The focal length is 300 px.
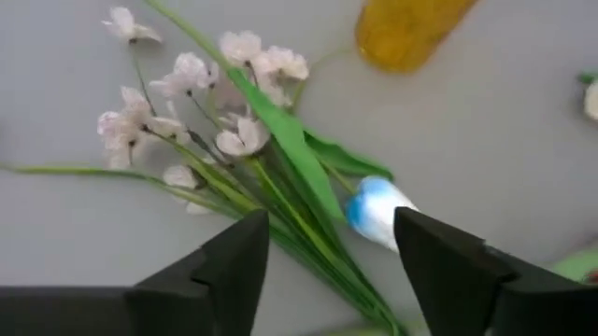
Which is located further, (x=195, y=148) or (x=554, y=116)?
(x=554, y=116)

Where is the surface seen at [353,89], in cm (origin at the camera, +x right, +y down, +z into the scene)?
(3.7, -5.8, 21.5)

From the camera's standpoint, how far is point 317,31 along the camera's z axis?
223mm

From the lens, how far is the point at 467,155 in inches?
8.29

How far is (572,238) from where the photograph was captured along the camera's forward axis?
0.666 feet

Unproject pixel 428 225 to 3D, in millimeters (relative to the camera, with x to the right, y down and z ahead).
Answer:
(35, 15, 84)

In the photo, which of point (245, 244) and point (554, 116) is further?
point (554, 116)

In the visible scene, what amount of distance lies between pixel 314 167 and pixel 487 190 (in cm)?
12.8

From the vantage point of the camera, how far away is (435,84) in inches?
8.67

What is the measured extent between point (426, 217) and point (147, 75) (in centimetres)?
20.1

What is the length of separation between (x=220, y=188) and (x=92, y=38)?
0.144 m

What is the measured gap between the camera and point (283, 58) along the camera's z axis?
8.25 inches

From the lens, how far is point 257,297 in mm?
92

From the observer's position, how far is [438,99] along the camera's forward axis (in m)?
0.218

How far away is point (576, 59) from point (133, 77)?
33.0cm

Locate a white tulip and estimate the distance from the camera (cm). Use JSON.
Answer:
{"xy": [377, 211], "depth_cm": 17.3}

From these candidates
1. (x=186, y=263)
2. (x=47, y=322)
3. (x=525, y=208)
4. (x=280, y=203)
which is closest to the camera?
(x=47, y=322)

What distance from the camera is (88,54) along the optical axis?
0.207 m
